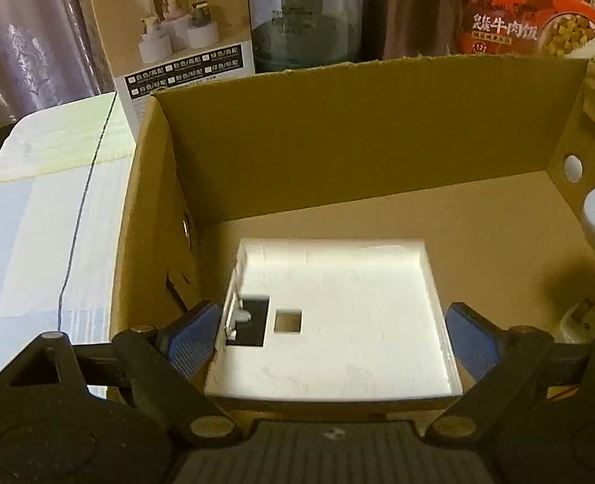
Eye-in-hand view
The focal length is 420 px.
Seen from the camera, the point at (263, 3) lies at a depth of 32 cm.
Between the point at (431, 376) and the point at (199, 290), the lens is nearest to the point at (431, 376).
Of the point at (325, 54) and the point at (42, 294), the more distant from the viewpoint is the point at (325, 54).
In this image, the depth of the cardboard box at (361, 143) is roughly 29 cm.
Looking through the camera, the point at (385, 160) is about 30 cm away.
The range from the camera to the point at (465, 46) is 41 cm.
